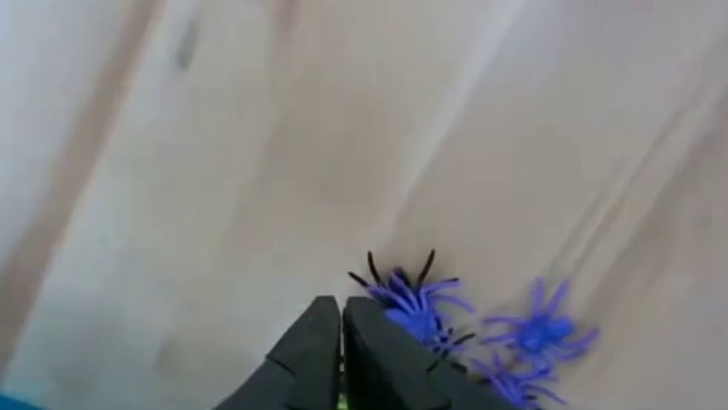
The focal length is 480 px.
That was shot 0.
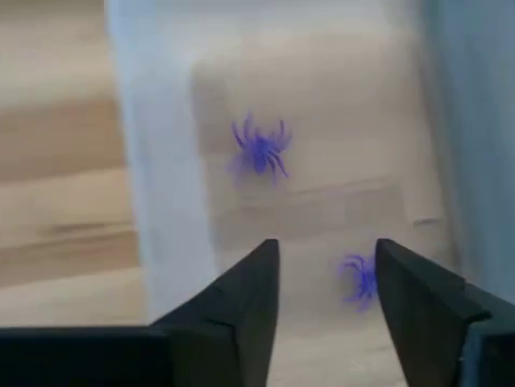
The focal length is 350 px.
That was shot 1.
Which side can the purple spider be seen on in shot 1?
Right
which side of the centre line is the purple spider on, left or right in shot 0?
Right
